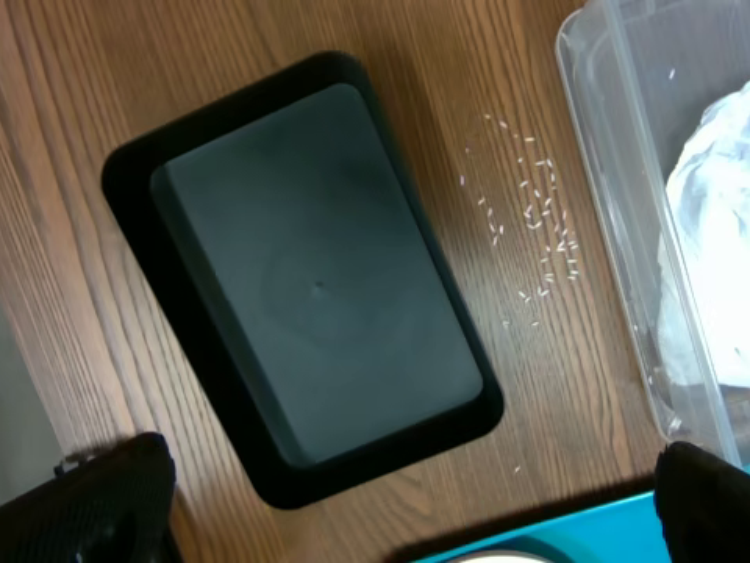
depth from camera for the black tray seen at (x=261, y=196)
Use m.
0.362 m.

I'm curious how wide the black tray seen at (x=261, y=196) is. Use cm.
19.3 cm.

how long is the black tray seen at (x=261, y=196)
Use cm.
28.7 cm.

